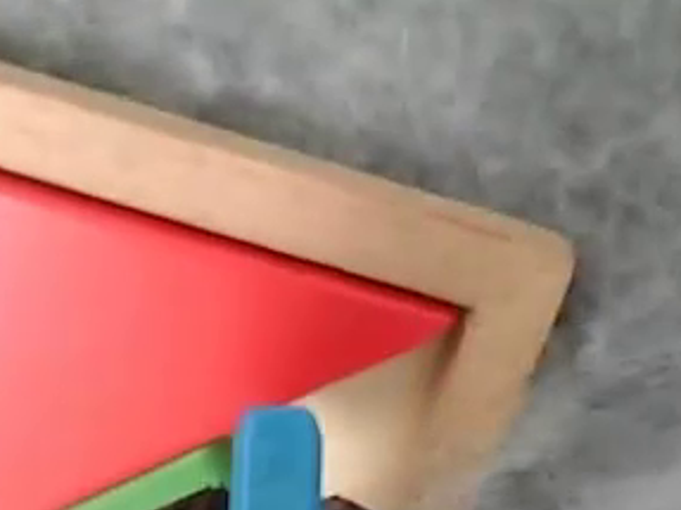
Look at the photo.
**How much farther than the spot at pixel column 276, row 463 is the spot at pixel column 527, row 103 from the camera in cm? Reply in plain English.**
2.6 centimetres behind.

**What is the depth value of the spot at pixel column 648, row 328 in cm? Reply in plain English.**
Maybe 14.2 centimetres.

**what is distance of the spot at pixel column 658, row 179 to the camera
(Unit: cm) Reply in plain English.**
Approximately 13.6 centimetres.

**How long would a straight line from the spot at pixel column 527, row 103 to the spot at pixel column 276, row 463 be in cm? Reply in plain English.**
roughly 5.5 centimetres

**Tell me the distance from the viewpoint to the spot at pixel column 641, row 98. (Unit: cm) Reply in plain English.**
Estimated at 13.3 centimetres.

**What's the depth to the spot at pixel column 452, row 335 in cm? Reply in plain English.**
Roughly 13.5 centimetres from the viewpoint.

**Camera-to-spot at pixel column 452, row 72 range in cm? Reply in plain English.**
That's 13.2 centimetres.

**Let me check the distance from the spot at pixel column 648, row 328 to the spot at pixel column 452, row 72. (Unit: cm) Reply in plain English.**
My estimate is 4.2 centimetres.

